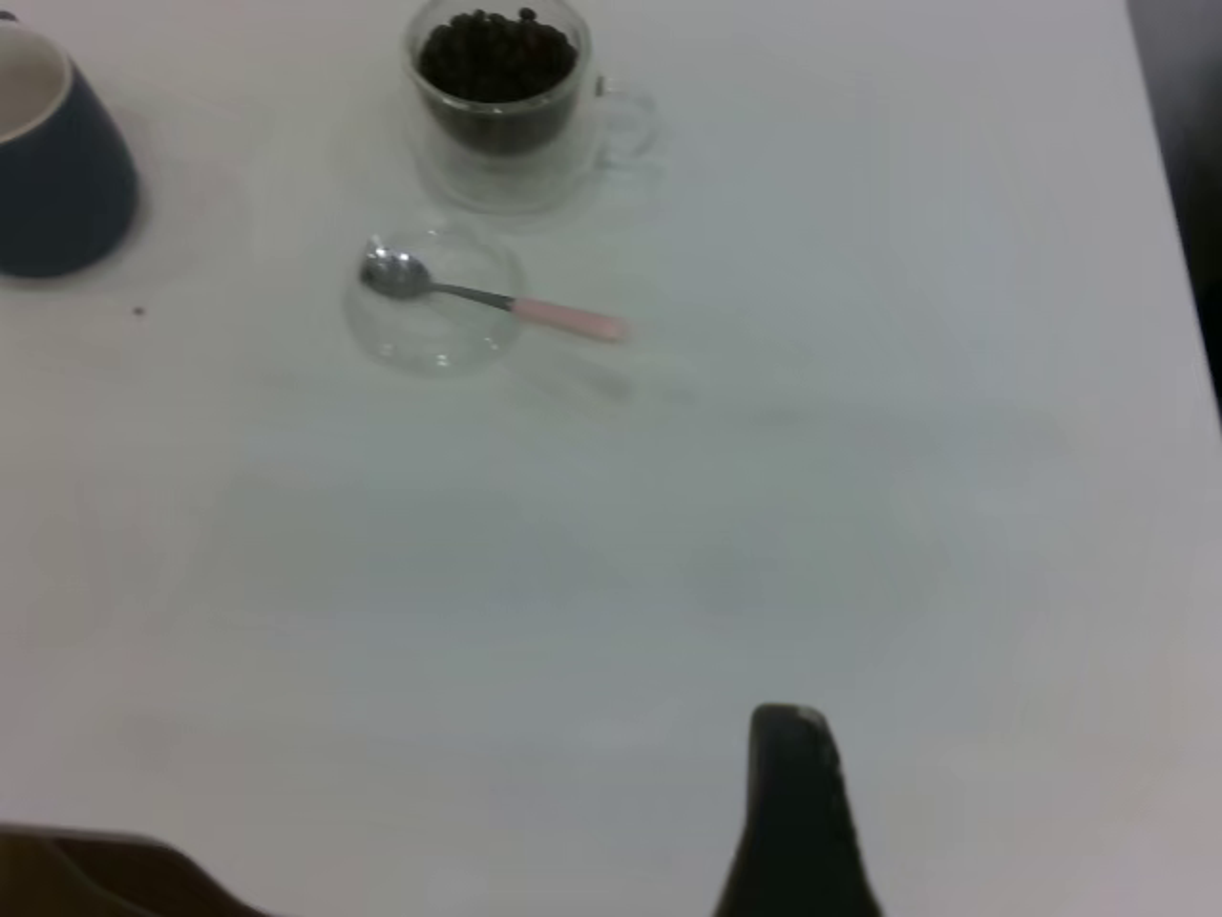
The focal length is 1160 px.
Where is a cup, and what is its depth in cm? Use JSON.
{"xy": [65, 161], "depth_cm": 51.3}
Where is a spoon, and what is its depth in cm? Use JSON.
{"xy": [392, 272], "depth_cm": 57.0}
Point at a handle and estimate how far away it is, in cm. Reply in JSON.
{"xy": [596, 325], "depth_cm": 55.4}
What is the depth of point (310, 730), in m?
0.462
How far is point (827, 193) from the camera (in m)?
0.600
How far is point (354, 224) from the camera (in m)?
0.586
